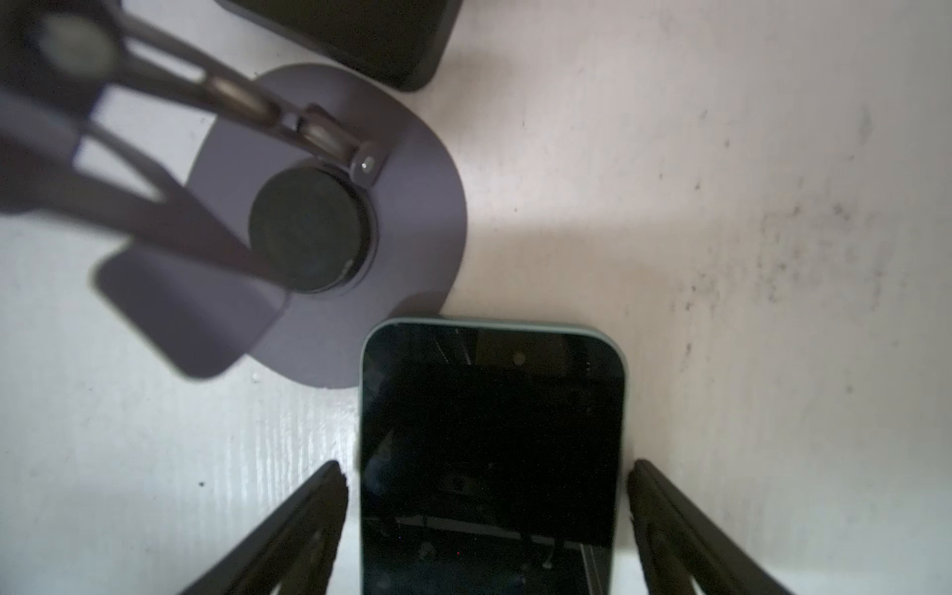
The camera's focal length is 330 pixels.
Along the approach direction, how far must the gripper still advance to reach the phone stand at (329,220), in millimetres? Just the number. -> 30
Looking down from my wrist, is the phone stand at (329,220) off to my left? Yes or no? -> Yes
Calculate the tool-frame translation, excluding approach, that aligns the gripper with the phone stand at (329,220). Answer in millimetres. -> left 45 and up 62
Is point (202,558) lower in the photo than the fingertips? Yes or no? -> Yes
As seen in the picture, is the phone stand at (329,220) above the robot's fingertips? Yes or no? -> Yes
